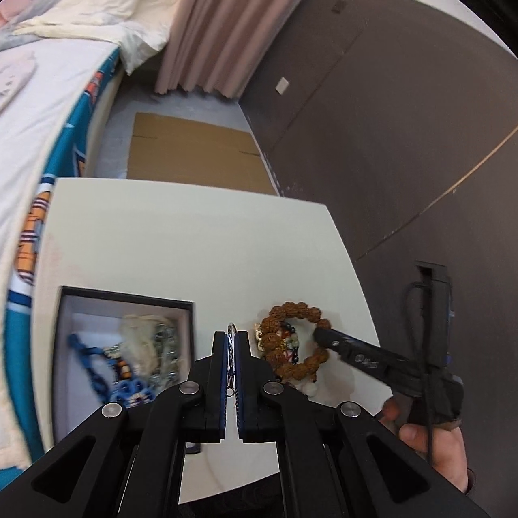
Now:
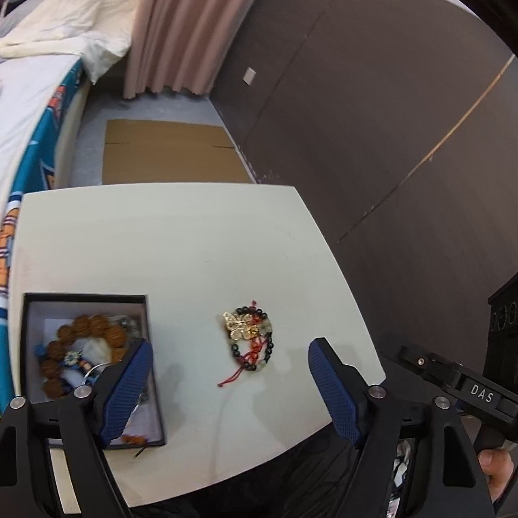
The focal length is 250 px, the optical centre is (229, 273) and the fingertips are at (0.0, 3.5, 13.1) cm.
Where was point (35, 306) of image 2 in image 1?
[69, 300]
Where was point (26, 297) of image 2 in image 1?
[62, 290]
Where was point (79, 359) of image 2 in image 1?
[118, 360]
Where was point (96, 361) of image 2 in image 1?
[133, 363]
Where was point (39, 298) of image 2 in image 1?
[76, 292]
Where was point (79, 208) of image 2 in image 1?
[116, 201]
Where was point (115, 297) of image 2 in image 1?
[158, 301]
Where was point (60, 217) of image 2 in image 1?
[95, 208]
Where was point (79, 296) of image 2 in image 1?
[119, 295]
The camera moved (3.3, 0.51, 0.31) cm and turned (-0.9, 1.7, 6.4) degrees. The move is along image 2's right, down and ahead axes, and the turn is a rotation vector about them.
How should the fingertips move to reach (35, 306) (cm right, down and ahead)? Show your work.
In image 1: (69, 300)
Lens distortion: too large to triangulate
Depth ≈ 15.8 cm
Right of the camera ≈ -15.9 cm
Down from the camera ≈ 2.7 cm
Offset = (right, down, depth) − fingertips = (-15.9, 2.7, 15.8) − (0.0, 3.5, 13.1) = (-15.9, -0.8, 2.7) cm
Would the fingertips close on that exact spot? no
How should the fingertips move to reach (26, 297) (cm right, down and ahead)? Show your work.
In image 1: (62, 290)
Lens distortion: too large to triangulate
Depth ≈ 14.5 cm
Right of the camera ≈ -15.7 cm
Down from the camera ≈ 1.8 cm
Offset = (right, down, depth) − fingertips = (-15.7, 1.8, 14.5) − (0.0, 3.5, 13.1) = (-15.7, -1.7, 1.4) cm
Would the fingertips close on that exact spot? no
